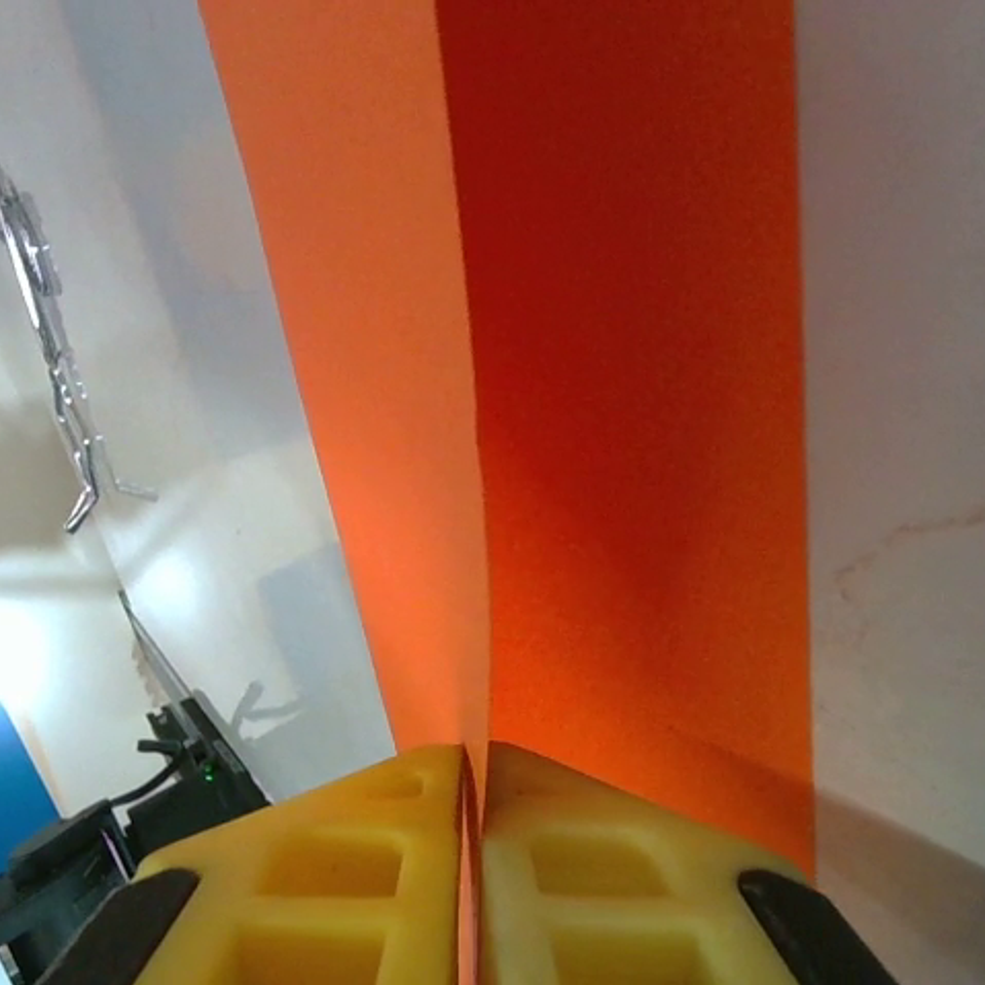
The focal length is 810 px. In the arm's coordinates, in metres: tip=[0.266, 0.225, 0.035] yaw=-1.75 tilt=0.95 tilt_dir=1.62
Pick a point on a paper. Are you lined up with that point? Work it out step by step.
Paper: at (626, 412)
Going straight down, the gripper lands at: (589, 705)
Error right in the picture: about -0.004 m
Error up in the picture: about 0.041 m
Picture right, in the arm's axes = (cos(yaw), sin(yaw)) = (cos(-1.75), sin(-1.75)) = (-0.178, -0.984)
Picture up, in the arm's axes = (-sin(yaw), cos(yaw)) = (0.984, -0.178)
Move = error right * picture right + error up * picture up = -0.004 * (-0.178, -0.984) + 0.041 * (0.984, -0.178) = (0.041, -0.003) m
Target = tip + move = (0.266, 0.225) + (0.041, -0.003) = (0.307, 0.222) m
Length of the move = sqrt(0.041^2 + (-0.003)^2) = 0.041 m
Lined up (within 0.02 m)? 0.041 >= 0.02, so no
